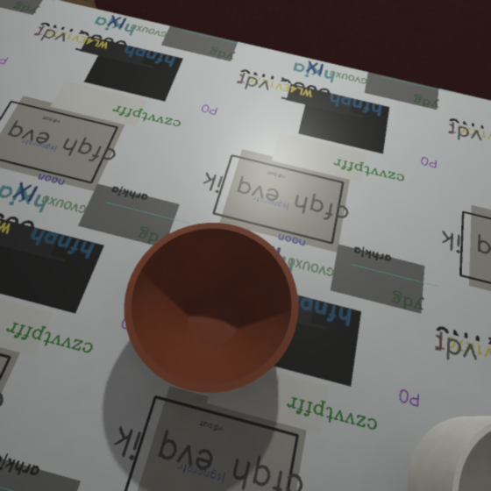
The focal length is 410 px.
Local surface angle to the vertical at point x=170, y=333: 39 degrees
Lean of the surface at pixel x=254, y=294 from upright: 38 degrees
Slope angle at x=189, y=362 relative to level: 55 degrees
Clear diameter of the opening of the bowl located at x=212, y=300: 0.098m
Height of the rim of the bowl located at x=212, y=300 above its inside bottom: 0.053m
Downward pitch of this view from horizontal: 67 degrees
